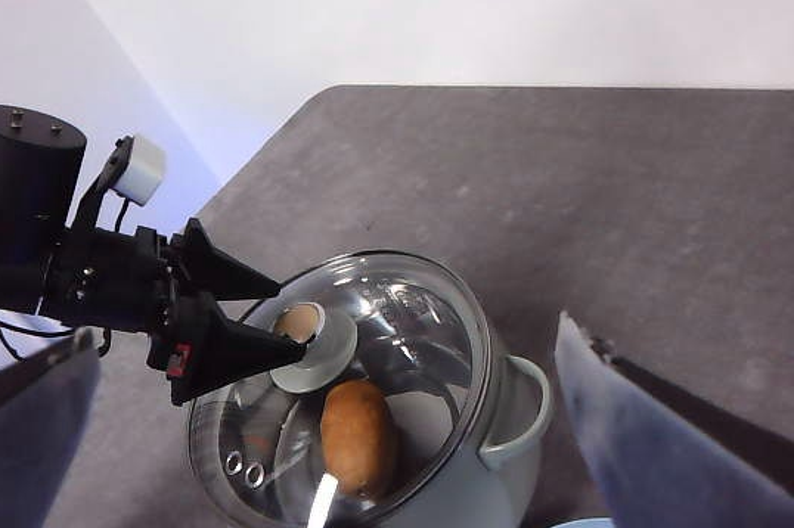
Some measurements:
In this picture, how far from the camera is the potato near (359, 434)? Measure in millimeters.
474 mm.
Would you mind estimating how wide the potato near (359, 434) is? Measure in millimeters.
54 mm.
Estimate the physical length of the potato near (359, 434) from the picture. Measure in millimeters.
82 mm.
